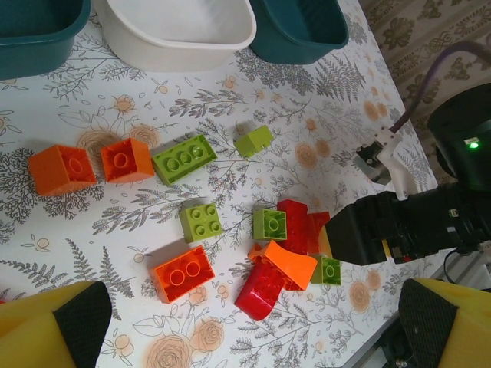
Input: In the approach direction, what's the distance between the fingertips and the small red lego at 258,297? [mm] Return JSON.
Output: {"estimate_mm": 148}
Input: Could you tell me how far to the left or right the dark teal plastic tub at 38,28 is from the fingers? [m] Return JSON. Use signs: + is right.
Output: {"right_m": -0.190}
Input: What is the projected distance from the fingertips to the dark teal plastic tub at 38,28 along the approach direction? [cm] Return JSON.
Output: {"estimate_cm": 22.9}
